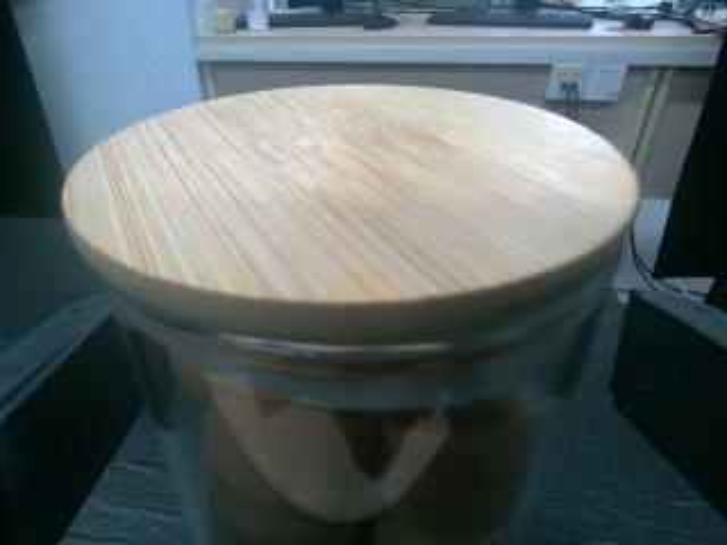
For this image, determine the depth of the point at (x=480, y=48). In cm, please.
Answer:
128 centimetres
Find how much deeper the point at (x=587, y=96) is than the point at (x=614, y=509) in this image. In cm, please.
Answer:
98 centimetres
Measure the straight-line distance from the point at (x=659, y=71) to the point at (x=614, y=509). In cm, please.
Answer:
128 centimetres
Estimate depth: the point at (x=239, y=46). In cm, please.
Answer:
134 centimetres
How far away from the viewer does the point at (x=723, y=200) sit (cm)?
Answer:
119 centimetres
I'd like to know the distance between the point at (x=480, y=48) and the point at (x=582, y=101). In cm, please.
Answer:
31 centimetres
